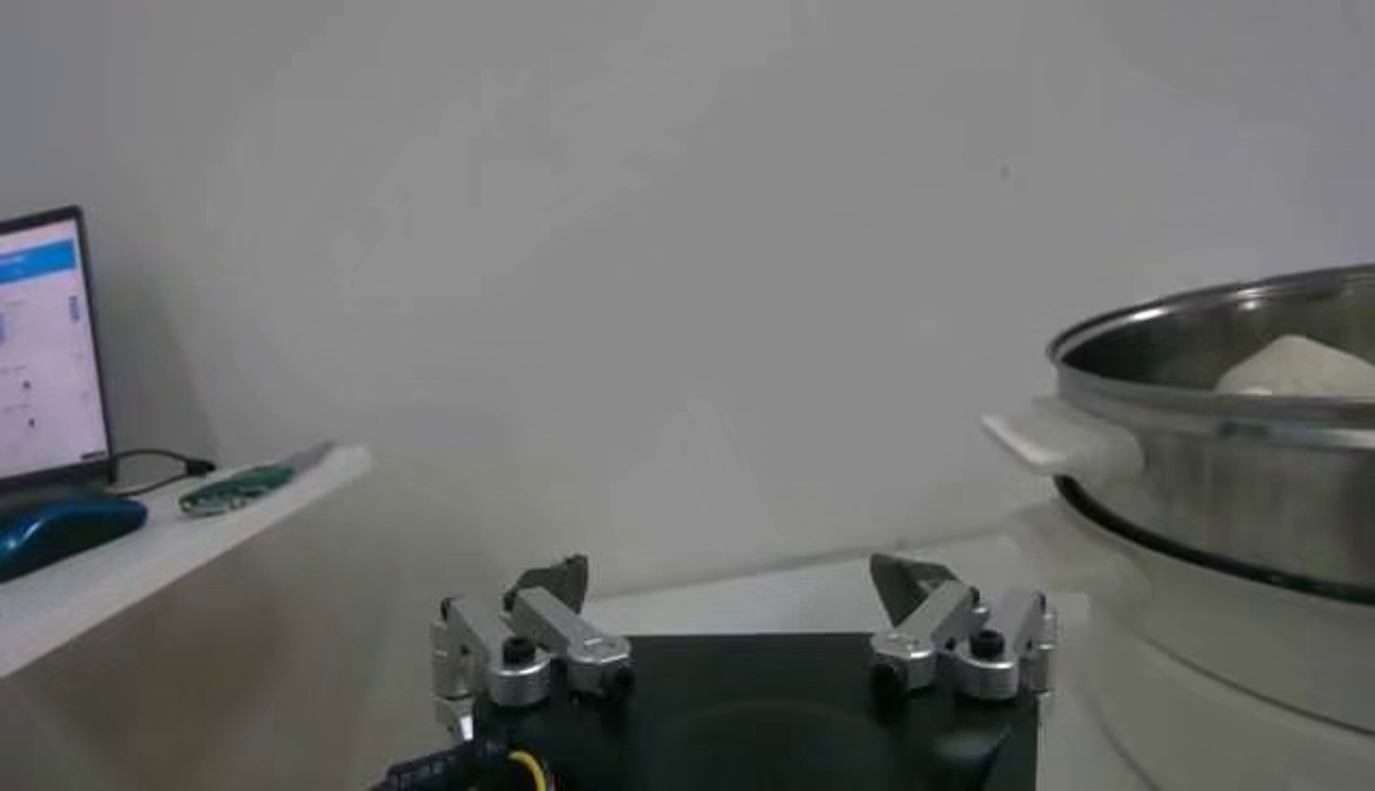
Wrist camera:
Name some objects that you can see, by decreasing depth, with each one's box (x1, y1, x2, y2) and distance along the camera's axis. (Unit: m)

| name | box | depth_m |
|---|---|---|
| blue computer mouse | [0, 497, 148, 583] | 0.407 |
| white electric cooker | [587, 503, 1375, 791] | 0.313 |
| metal steamer pot | [984, 264, 1375, 776] | 0.270 |

